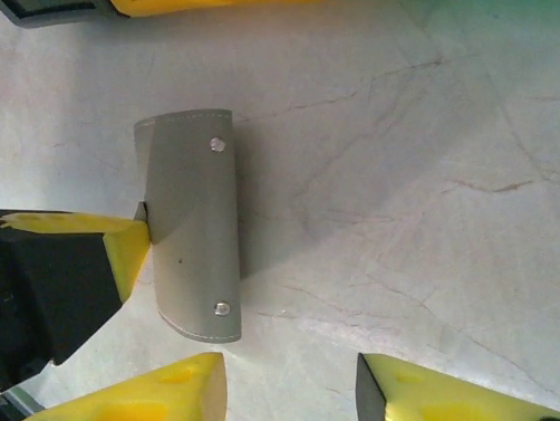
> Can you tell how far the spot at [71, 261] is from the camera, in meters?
0.177 m
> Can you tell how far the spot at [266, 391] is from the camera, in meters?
0.229 m
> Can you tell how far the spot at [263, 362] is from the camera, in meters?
0.229 m
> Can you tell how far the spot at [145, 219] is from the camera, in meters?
0.224 m
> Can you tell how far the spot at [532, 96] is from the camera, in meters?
0.147 m
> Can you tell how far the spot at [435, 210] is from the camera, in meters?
0.170 m
